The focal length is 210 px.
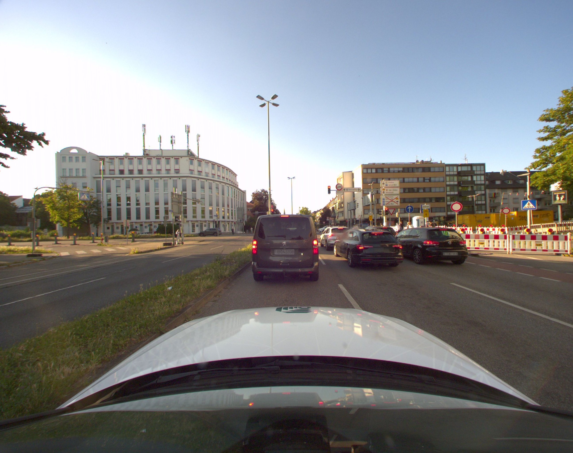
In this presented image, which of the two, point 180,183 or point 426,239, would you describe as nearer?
point 426,239

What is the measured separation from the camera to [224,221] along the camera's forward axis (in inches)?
2696

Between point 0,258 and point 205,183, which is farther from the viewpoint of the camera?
point 205,183

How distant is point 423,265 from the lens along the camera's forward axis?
8.17 m

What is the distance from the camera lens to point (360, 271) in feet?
23.6

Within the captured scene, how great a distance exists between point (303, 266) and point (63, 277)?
897 centimetres

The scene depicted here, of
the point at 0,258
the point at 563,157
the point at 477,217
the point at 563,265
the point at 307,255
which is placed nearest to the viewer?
the point at 307,255

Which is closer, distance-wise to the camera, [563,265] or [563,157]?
[563,265]

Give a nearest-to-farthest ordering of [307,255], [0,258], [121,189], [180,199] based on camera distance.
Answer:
1. [307,255]
2. [0,258]
3. [180,199]
4. [121,189]

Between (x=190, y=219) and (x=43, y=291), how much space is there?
183 ft

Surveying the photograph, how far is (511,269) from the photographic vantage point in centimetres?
728

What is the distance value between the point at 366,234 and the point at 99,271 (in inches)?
414

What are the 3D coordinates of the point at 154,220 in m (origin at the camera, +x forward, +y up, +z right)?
(56.87, 1.31, -36.07)

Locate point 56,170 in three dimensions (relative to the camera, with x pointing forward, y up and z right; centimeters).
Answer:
(5375, 1344, -5857)

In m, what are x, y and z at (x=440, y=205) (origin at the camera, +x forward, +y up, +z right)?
(59.82, 5.41, 41.86)

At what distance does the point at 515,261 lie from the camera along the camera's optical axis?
29.1ft

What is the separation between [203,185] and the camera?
198ft

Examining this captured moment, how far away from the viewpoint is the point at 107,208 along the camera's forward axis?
5578 centimetres

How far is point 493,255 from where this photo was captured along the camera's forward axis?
1050cm

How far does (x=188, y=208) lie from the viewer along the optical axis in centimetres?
5761

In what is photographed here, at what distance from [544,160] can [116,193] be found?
249 ft

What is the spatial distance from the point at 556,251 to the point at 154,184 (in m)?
70.9

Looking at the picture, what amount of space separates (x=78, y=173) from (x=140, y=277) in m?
69.6
